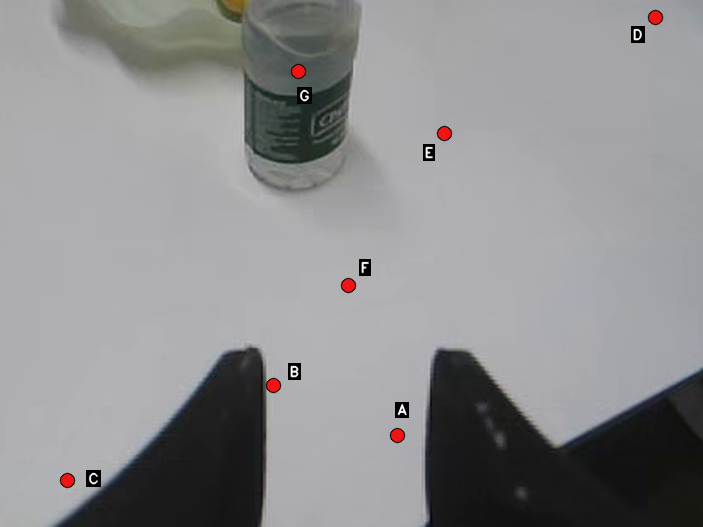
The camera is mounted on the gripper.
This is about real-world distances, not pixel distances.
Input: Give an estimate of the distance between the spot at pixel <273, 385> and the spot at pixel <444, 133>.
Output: roughly 19.7 centimeters
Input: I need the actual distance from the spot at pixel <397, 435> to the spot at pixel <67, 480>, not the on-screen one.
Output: roughly 14.2 centimeters
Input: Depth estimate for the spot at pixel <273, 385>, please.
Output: roughly 38.7 centimeters
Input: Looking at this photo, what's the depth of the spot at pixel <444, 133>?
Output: roughly 49.7 centimeters
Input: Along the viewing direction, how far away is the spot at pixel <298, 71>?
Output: roughly 38.5 centimeters
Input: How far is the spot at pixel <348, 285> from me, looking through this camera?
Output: roughly 42.4 centimeters
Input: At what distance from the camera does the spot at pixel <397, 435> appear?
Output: roughly 37.8 centimeters
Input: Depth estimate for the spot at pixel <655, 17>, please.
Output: roughly 58.6 centimeters
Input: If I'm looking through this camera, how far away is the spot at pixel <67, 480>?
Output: roughly 35.3 centimeters
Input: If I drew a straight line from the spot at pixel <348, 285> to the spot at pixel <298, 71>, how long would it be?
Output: roughly 11.2 centimeters
